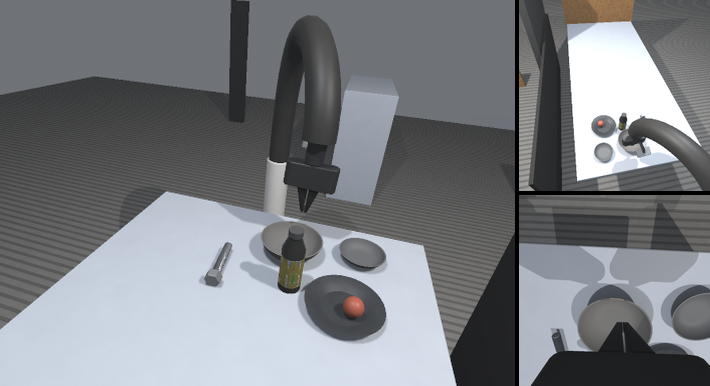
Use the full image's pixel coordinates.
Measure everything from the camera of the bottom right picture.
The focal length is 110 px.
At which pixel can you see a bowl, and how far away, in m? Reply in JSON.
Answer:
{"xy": [606, 318], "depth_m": 0.247}

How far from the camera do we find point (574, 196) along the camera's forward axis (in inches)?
28.10

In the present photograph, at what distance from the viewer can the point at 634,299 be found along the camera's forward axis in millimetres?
230

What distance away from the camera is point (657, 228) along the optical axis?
0.743 m

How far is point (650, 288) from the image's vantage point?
0.218m

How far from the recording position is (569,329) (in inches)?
10.69

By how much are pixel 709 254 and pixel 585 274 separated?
0.761 ft

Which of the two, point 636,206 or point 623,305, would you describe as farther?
point 636,206

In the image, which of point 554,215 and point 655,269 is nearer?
point 655,269

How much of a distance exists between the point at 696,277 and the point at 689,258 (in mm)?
40

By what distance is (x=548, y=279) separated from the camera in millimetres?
228

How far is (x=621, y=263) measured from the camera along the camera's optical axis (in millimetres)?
205

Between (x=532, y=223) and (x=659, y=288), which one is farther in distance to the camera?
(x=532, y=223)

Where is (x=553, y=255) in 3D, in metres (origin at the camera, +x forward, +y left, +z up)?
(0.209, 0.119, 0.068)

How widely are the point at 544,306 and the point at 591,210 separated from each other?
763 millimetres

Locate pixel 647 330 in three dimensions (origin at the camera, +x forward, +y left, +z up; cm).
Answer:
(21.8, -6.7, -8.1)

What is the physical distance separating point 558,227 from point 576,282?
2.606 feet

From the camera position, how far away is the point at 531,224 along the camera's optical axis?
79.2cm
